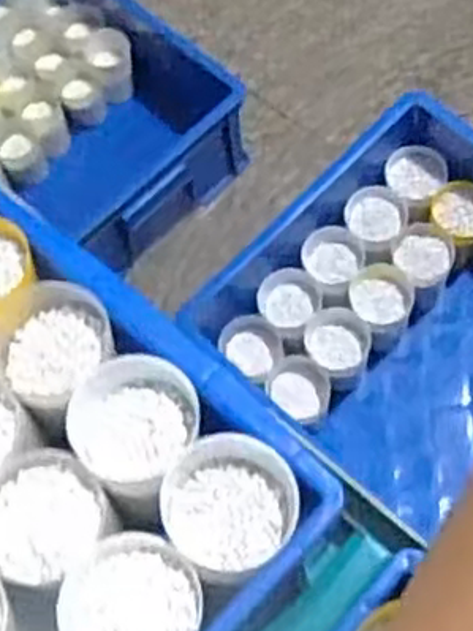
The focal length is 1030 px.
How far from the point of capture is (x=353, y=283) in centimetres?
101.5

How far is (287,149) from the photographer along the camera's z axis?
1.366m

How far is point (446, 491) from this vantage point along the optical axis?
1.017 metres

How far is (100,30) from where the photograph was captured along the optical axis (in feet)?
4.516

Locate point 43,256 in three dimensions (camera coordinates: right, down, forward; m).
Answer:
(-0.105, -0.032, 0.566)

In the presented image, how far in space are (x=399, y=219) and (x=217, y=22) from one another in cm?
58.9

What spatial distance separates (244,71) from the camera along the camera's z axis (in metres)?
1.419

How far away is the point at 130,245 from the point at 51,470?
772 millimetres

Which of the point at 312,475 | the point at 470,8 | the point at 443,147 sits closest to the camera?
the point at 312,475

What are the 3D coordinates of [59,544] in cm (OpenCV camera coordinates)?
(-8.4, 10.9, 50.1)

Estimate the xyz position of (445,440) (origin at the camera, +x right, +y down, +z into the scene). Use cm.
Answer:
(21.1, 12.6, 103.7)

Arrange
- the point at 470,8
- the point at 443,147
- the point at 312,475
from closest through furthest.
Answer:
the point at 312,475
the point at 443,147
the point at 470,8

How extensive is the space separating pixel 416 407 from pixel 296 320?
16.0 centimetres

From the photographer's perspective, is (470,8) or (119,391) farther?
(470,8)

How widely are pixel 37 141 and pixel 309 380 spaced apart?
0.563 m

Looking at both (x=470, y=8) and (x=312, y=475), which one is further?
(x=470, y=8)

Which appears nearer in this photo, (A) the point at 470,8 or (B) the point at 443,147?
(B) the point at 443,147

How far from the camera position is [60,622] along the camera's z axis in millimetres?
484

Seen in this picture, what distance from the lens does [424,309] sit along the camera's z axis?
105.9 cm

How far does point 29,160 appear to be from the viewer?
4.438 ft

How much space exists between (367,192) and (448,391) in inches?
8.68

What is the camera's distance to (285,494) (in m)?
0.511

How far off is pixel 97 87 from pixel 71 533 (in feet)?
3.110
